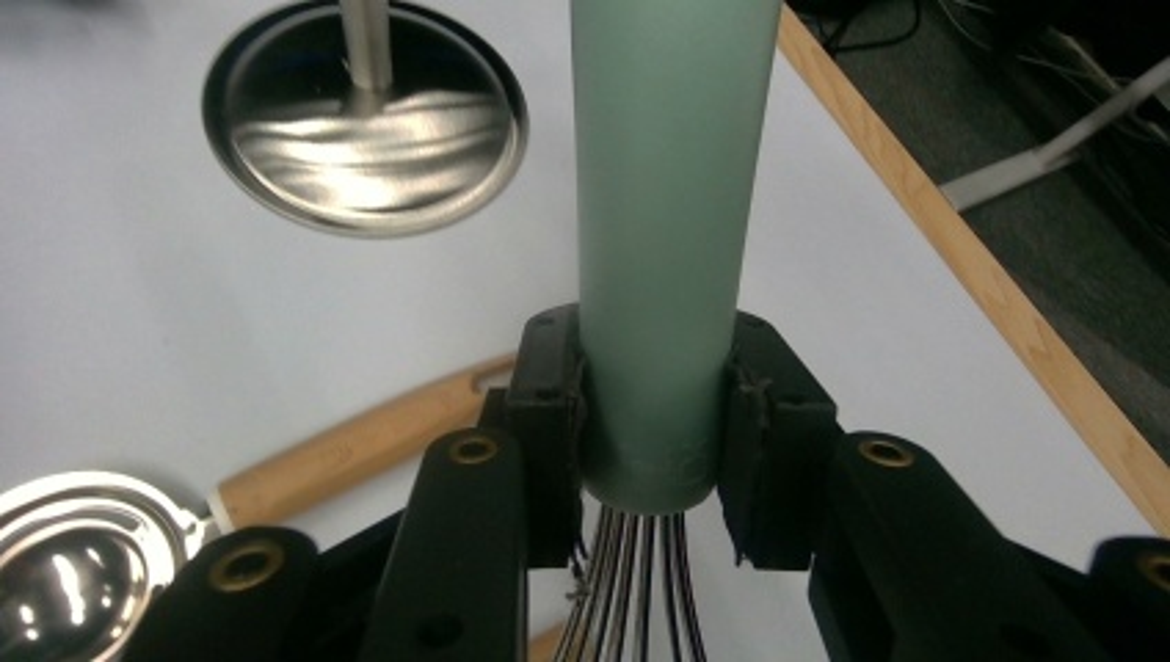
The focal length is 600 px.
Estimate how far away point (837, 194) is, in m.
0.341
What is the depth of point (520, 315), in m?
0.265
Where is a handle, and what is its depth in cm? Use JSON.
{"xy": [299, 478], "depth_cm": 20.2}
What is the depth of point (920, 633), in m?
0.048
